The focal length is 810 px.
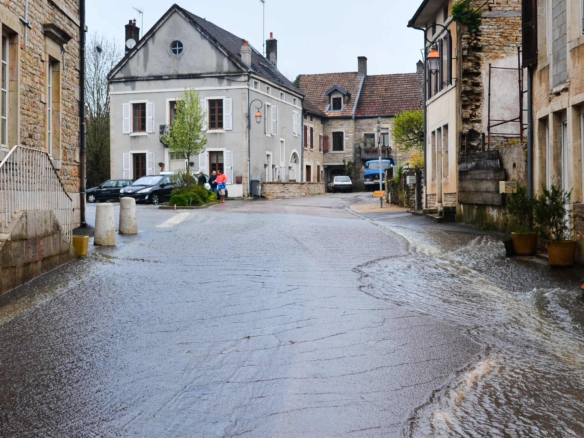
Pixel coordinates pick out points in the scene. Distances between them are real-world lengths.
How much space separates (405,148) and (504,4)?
98.8ft

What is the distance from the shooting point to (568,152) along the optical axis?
13.9 m

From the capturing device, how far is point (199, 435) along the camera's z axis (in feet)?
14.4

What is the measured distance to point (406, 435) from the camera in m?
4.46

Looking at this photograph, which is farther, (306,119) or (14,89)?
(306,119)

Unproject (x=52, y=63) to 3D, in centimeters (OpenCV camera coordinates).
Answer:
(-497, -323, 1660)

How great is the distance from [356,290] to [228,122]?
37.2 meters

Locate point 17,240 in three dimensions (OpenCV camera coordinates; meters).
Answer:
(-3.43, 0.27, 9.99)

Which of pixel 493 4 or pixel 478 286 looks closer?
pixel 478 286

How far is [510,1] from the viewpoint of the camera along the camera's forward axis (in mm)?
23509

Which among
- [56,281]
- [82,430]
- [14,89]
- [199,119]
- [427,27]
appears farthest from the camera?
[199,119]

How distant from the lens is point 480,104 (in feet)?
78.5

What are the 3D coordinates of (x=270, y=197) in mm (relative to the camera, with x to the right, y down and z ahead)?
(-1258, -1224, 46006)

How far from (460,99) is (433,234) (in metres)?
6.77

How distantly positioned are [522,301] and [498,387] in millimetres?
4068

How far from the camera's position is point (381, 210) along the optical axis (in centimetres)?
2989

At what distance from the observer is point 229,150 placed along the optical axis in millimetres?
46267

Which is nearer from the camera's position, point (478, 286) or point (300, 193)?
point (478, 286)

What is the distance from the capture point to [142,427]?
455 centimetres

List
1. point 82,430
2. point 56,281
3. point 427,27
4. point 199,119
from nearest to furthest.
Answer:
point 82,430 < point 56,281 < point 427,27 < point 199,119

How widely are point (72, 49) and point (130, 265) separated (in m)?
7.53

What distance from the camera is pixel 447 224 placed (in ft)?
73.3

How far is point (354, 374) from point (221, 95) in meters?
41.4
